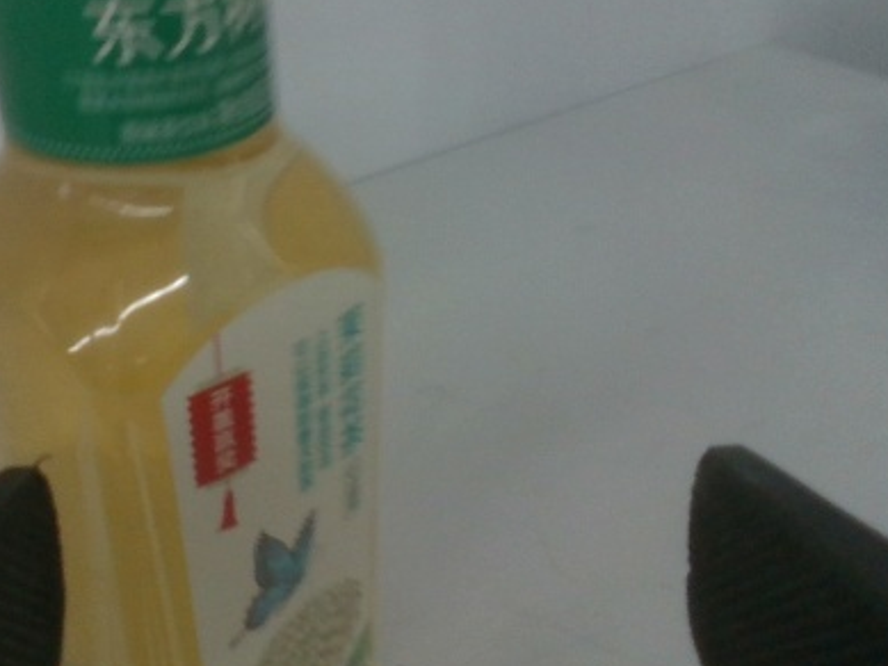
> What's the distance to the yellow tea bottle located at (163, 256) from the camera position?
About 0.165 m.
> Is the yellow tea bottle located at (163, 256) sitting left or right of the fingertips?
Left, as far as I can tell.
